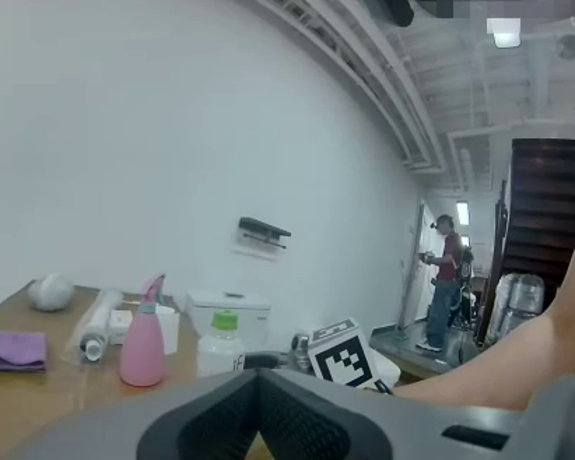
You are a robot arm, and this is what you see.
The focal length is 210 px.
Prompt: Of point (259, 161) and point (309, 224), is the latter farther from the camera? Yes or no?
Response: Yes.

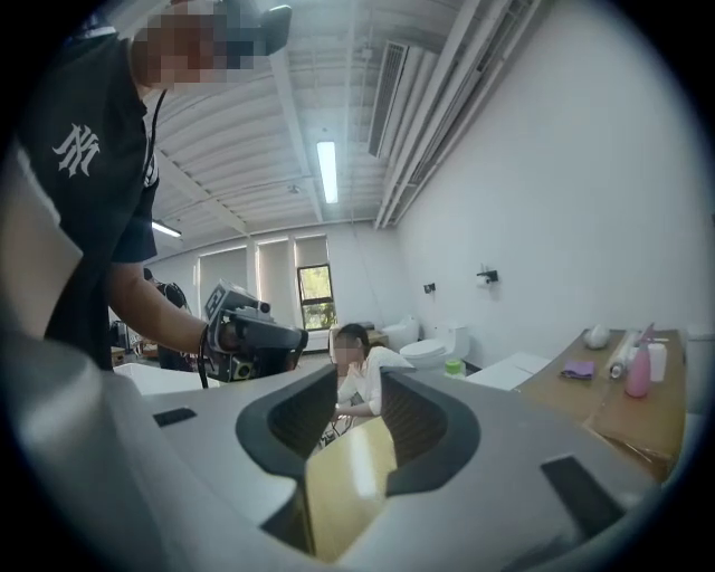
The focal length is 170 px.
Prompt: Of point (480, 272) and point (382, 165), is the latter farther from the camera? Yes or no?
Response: Yes.

